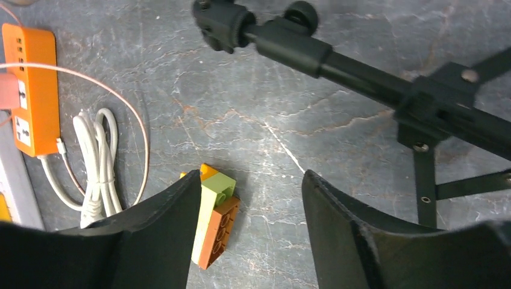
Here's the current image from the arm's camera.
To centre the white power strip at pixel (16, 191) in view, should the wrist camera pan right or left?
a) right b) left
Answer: b
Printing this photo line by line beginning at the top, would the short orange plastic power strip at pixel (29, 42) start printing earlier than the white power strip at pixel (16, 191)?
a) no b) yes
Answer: b
